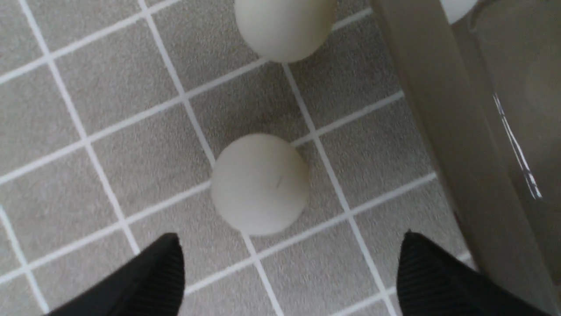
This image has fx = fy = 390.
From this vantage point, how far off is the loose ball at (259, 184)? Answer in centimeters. That's 14.8cm.
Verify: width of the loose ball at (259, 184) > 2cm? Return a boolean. true
